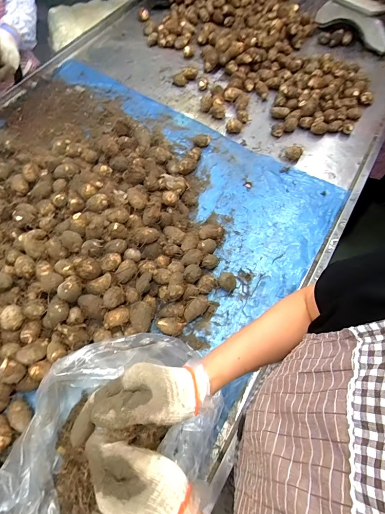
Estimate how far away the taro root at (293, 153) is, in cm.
82.0
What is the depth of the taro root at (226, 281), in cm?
64.7
